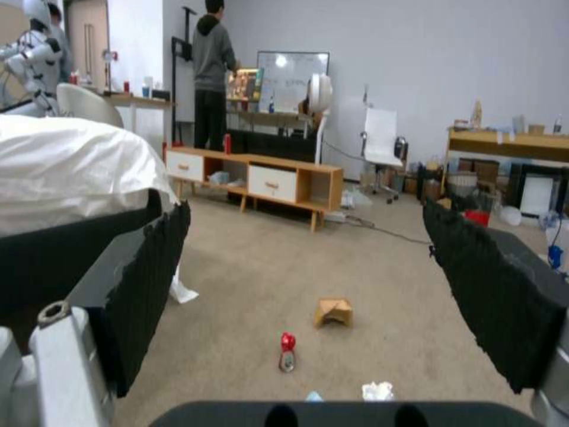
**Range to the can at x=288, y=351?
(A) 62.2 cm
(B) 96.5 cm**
B

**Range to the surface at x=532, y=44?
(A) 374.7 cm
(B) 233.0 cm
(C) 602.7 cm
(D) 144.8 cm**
A

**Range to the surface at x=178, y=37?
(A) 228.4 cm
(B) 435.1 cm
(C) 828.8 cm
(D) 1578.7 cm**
B

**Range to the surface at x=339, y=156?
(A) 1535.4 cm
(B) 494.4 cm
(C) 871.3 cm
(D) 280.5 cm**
B

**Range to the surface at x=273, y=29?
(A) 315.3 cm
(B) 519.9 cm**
B

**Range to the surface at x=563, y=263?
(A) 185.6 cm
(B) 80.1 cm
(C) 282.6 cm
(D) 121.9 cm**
A

